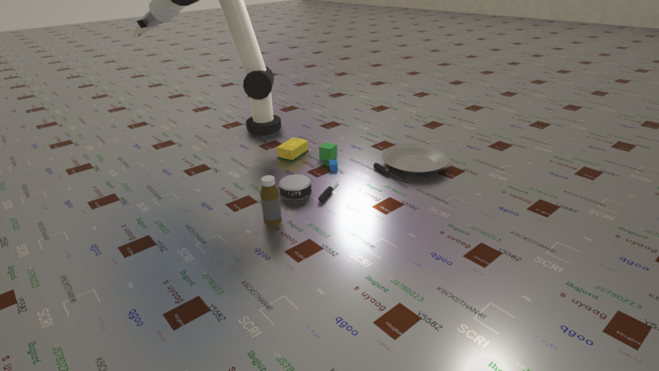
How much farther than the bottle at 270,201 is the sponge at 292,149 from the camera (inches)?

12.4 in.

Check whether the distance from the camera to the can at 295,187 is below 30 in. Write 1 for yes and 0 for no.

0

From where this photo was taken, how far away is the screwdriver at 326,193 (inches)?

42.2 in.

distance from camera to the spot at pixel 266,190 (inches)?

36.8 in.

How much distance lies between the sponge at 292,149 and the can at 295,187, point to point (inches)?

9.0 in.

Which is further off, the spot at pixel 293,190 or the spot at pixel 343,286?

The spot at pixel 293,190.

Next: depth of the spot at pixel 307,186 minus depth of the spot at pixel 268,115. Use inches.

-16.1 in.

